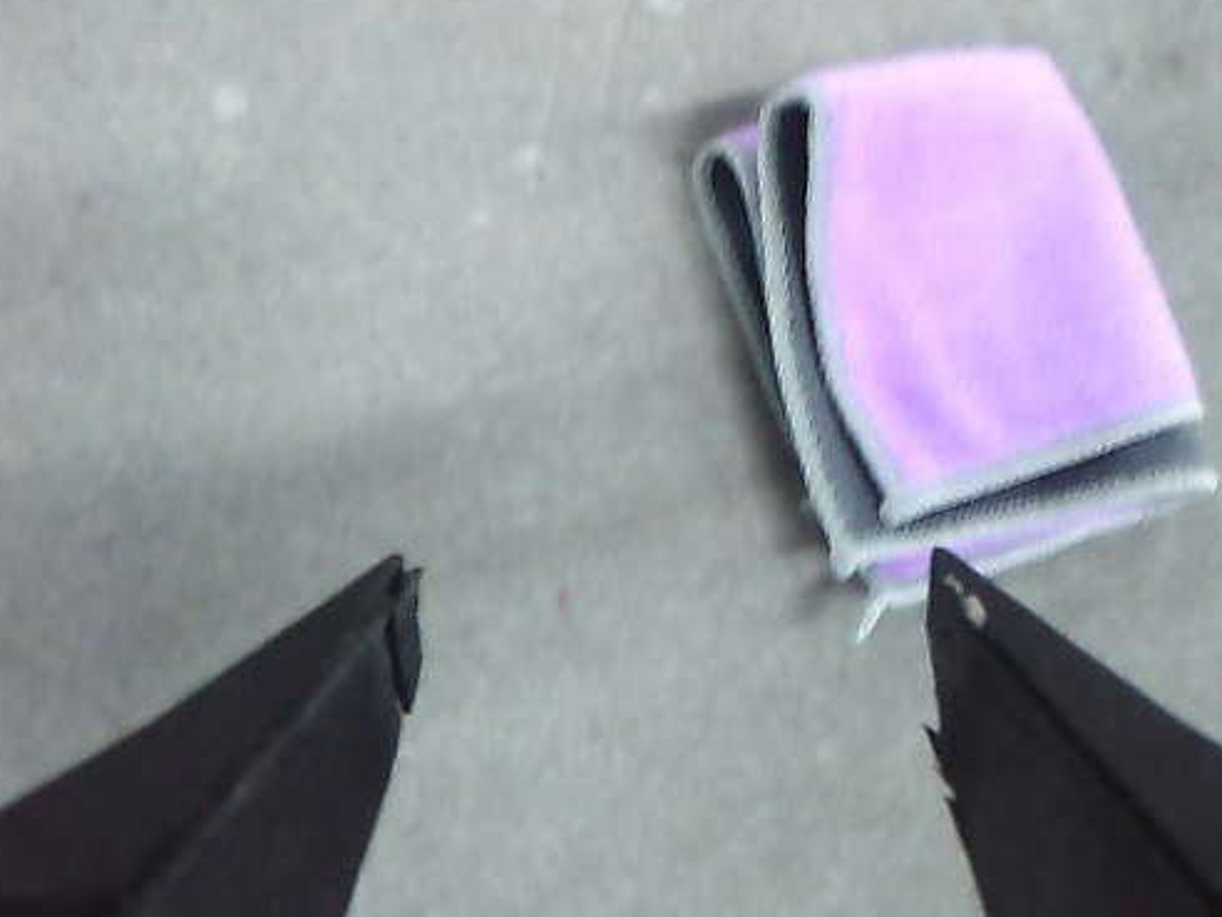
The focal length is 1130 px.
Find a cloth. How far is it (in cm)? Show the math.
Position in the image: (967, 346)
Endpoints: (852, 65), (1047, 552)
Size in pixels = √((1047 - 852)² + (552 - 65)²) = 525 px
Physical size ≈ 14.2 cm
Depth = focal length · physical size / size in pixels = 1130 · 14.2 / 525 = 30.6 cm
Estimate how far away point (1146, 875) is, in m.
0.08
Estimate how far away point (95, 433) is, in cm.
26.1
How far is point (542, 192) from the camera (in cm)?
30.9
